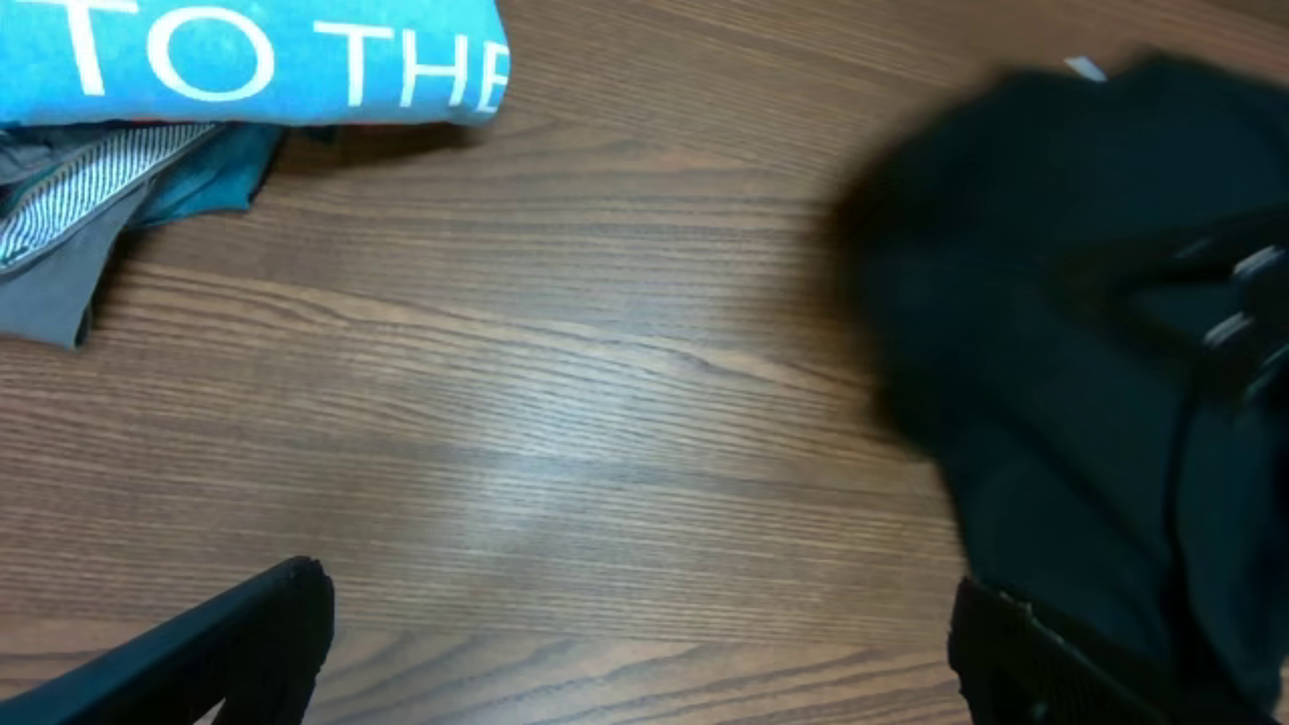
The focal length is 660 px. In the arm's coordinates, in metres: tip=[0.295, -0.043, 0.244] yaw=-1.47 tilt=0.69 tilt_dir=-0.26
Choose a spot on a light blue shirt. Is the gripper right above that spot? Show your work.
Light blue shirt: at (274, 61)
Going straight down, the gripper lands at: (501, 515)
Offset right in the picture: about -0.103 m
Offset up in the picture: about 0.174 m
Picture right, in the arm's axes = (cos(yaw), sin(yaw)) = (cos(-1.47), sin(-1.47)) = (0.101, -0.995)
Picture up, in the arm's axes = (-sin(yaw), cos(yaw)) = (0.995, 0.101)
Move = offset right * picture right + offset up * picture up = -0.103 * (0.101, -0.995) + 0.174 * (0.995, 0.101) = (0.163, 0.120) m
New position = tip + move = (0.295, -0.043) + (0.163, 0.120) = (0.458, 0.077) m
Distance to move = sqrt(0.163^2 + 0.120^2) = 0.202 m
Lined up (within 0.02 m)? 0.202 >= 0.02, so no
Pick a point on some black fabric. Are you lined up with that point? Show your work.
Black fabric: at (1080, 530)
Going straight down, the gripper lands at: (501, 515)
Offset right in the picture: about 0.340 m
Offset up in the picture: about -0.007 m
Picture right, in the arm's axes = (cos(yaw), sin(yaw)) = (cos(-1.47), sin(-1.47)) = (0.101, -0.995)
Picture up, in the arm's axes = (-sin(yaw), cos(yaw)) = (0.995, 0.101)
Move = offset right * picture right + offset up * picture up = 0.340 * (0.101, -0.995) + (-0.007) * (0.995, 0.101) = (0.027, -0.339) m
New position = tip + move = (0.295, -0.043) + (0.027, -0.339) = (0.322, -0.382) m
Distance to move = sqrt(0.027^2 + (-0.339)^2) = 0.340 m
Lined up (within 0.02 m)? 0.340 >= 0.02, so no
